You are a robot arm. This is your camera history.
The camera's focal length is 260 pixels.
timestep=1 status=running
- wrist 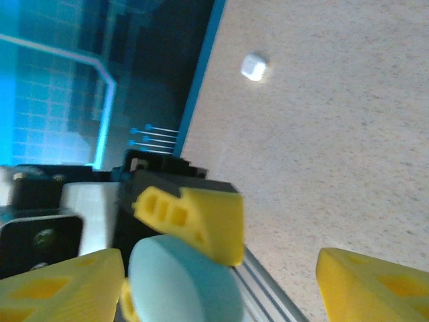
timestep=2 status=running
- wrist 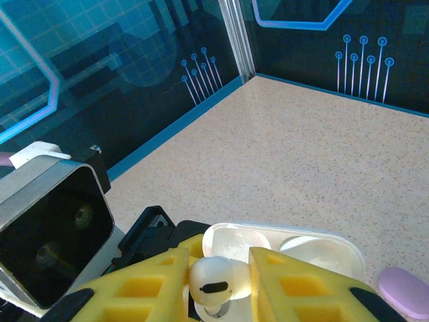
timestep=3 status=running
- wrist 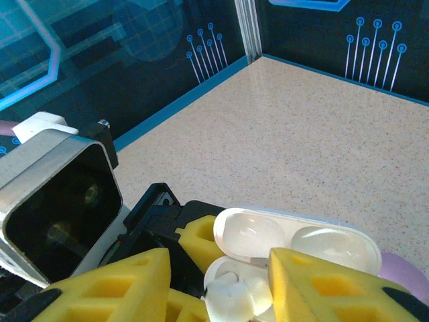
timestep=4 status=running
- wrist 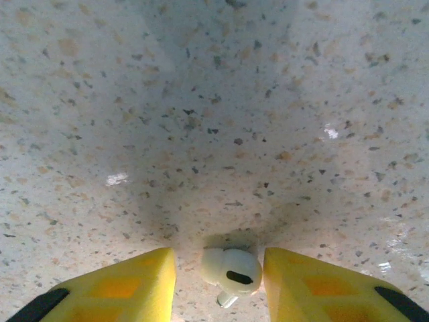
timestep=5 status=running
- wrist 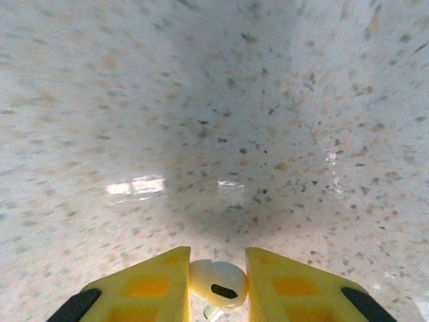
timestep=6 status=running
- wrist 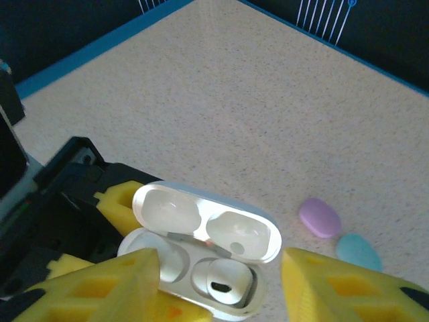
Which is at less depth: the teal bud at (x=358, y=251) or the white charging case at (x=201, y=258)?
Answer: the white charging case
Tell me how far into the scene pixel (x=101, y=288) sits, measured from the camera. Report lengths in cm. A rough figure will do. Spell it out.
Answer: seven centimetres
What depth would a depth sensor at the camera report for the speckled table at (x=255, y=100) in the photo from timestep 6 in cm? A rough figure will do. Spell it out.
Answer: fifty-one centimetres
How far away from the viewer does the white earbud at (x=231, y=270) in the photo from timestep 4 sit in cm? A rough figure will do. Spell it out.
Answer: nine centimetres
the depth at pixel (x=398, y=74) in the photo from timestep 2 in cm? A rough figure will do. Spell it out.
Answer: fifty-two centimetres
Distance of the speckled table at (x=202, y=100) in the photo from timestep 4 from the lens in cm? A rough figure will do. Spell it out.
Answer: seven centimetres
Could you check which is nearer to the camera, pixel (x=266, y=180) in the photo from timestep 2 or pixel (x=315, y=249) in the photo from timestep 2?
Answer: pixel (x=315, y=249) in the photo from timestep 2
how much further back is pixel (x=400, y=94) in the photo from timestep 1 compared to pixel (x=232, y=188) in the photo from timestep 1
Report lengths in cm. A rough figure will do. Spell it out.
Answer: sixteen centimetres
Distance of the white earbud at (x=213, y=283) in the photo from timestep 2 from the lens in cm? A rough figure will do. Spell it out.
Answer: eight centimetres
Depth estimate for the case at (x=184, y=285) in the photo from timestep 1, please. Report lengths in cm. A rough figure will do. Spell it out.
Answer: ten centimetres
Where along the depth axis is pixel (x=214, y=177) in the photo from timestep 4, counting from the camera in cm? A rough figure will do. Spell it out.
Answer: eight centimetres
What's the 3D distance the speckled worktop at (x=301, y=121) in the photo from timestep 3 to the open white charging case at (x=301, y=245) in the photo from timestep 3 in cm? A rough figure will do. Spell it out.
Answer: fifty-one centimetres
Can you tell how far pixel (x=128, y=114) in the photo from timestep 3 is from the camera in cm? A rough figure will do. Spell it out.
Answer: seventy-three centimetres
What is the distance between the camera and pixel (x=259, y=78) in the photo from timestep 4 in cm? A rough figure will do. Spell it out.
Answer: six centimetres
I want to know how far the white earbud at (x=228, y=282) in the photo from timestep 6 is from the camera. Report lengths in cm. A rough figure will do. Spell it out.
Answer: nine centimetres
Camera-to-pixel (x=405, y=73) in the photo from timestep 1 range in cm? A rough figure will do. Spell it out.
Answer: thirty centimetres
